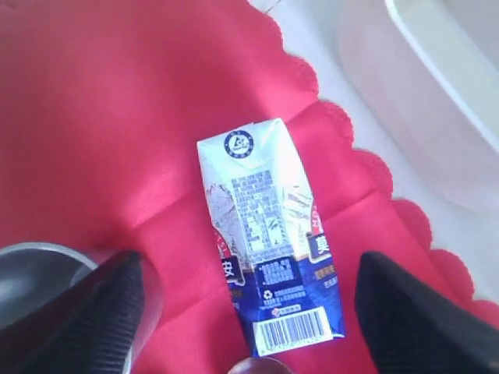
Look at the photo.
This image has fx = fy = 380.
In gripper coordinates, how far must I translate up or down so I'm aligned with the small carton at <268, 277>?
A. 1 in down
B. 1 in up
A
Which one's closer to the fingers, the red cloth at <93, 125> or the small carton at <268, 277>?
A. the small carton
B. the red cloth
A
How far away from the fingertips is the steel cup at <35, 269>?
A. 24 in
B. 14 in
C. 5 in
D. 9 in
C
